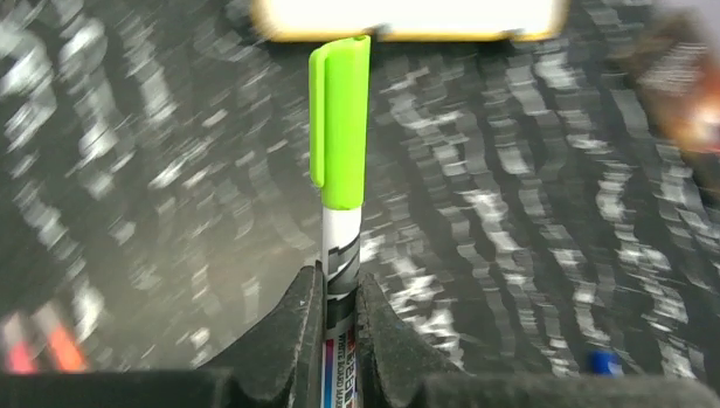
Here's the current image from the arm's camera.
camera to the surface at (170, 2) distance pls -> 0.371 metres
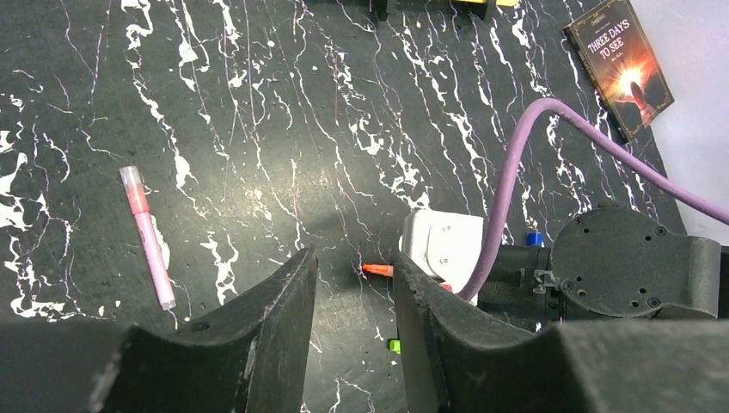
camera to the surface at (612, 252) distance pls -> 0.188 metres
